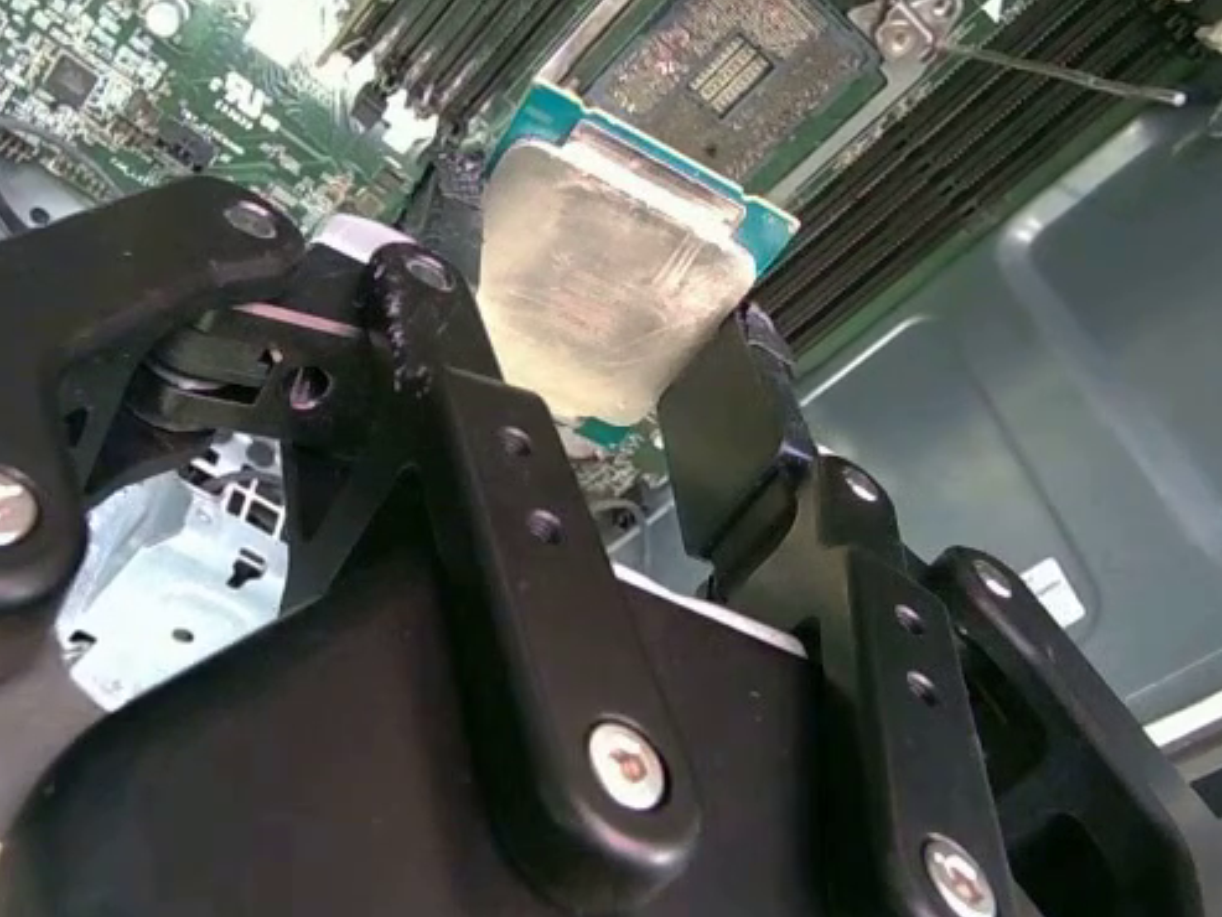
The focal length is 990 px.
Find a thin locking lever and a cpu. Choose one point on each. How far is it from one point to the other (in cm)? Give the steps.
Thin locking lever: at (1052, 70), depth ≈ 24.6 cm
Cpu: at (606, 283), depth ≈ 14.7 cm
Difference across the image ≈ 13.5 cm
Depth difference = 24.6 - 14.7 = 9.9 cm
Distance = √(difference across the image² + depth difference²) = √(13.5² + 9.9²) = 16.7 cm
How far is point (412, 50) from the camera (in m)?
0.248
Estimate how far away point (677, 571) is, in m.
0.312
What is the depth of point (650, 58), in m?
0.250
